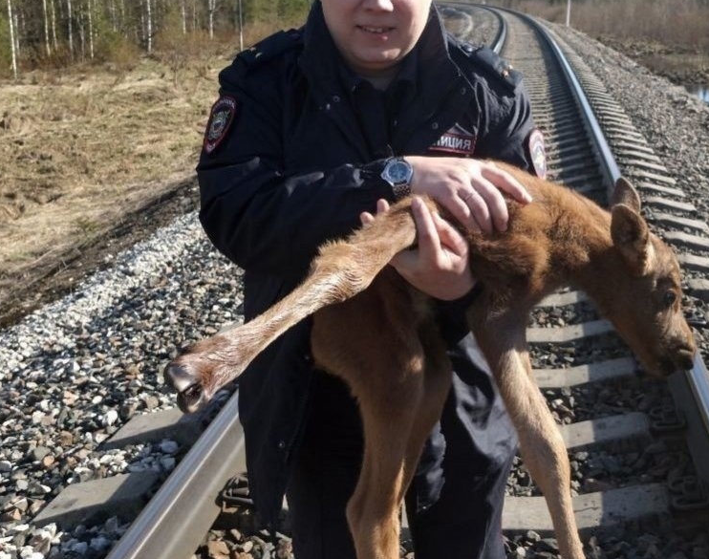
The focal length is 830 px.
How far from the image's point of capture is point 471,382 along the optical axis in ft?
8.74

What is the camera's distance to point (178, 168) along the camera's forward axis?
556 inches

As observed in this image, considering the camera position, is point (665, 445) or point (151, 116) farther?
point (151, 116)

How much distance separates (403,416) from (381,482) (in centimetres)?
20

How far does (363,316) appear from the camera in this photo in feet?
7.46

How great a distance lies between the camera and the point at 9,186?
13.3 m

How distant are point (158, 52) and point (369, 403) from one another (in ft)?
113

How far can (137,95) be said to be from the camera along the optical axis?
21924 millimetres

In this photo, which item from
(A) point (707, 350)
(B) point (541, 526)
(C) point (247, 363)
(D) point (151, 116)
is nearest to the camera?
(C) point (247, 363)

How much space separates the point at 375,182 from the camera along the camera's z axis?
2213 mm

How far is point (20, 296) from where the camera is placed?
330 inches

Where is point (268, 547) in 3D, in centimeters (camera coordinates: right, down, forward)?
(-36, 111, 351)

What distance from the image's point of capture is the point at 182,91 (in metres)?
22.8

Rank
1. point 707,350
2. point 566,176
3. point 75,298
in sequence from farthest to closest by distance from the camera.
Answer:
1. point 566,176
2. point 75,298
3. point 707,350

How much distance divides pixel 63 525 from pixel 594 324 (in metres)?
3.38

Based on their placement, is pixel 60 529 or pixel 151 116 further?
pixel 151 116

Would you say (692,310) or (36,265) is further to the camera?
(36,265)

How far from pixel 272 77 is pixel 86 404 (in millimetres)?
2941

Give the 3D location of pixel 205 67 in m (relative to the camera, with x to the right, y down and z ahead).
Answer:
(-5.07, -7.24, 28.02)

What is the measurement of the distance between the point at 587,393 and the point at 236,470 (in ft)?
6.62

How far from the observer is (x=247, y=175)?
234 centimetres

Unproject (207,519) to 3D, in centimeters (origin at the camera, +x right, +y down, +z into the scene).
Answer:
(-62, 101, 355)

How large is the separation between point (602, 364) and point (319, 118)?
9.71 feet
